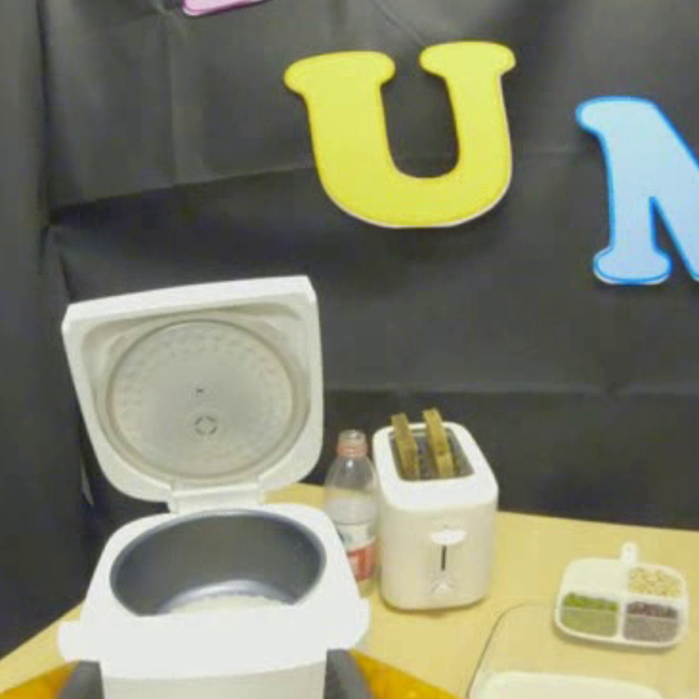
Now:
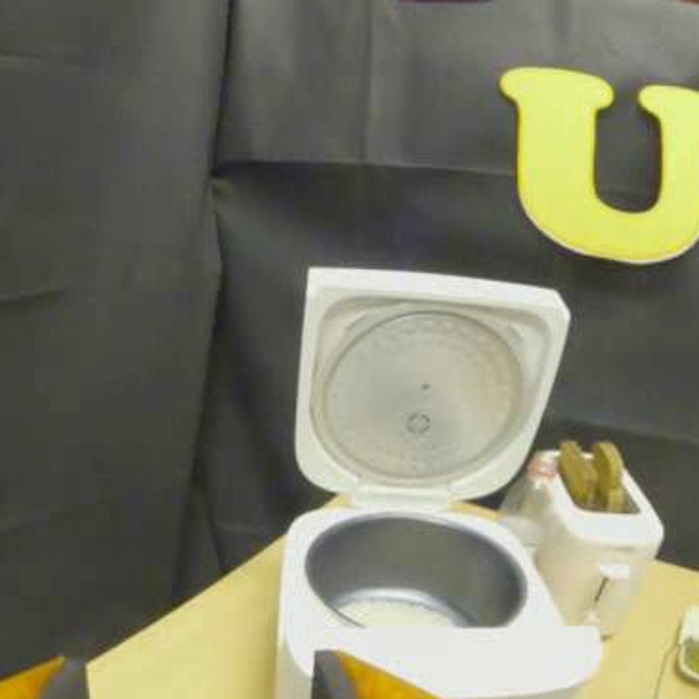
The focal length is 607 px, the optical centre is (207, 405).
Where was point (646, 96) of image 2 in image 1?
[427, 59]
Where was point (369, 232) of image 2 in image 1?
[194, 248]
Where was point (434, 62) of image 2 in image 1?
[226, 71]
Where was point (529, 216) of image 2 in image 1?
[336, 203]
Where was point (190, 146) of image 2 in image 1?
[22, 198]
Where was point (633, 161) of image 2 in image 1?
[426, 126]
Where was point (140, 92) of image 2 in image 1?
out of view
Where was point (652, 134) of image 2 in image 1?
[440, 95]
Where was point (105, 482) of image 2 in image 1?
[3, 519]
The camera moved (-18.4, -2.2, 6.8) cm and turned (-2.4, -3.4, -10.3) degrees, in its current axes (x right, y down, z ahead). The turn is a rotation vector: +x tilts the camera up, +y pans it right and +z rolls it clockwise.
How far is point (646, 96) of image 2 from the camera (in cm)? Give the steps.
Same point in image 1: (427, 59)
Lens distortion: too large to triangulate
Depth by eye ≈ 63.7 cm
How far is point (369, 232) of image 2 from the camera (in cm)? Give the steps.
Same point in image 1: (194, 248)
Lens distortion: too large to triangulate
Depth by eye ≈ 101.1 cm
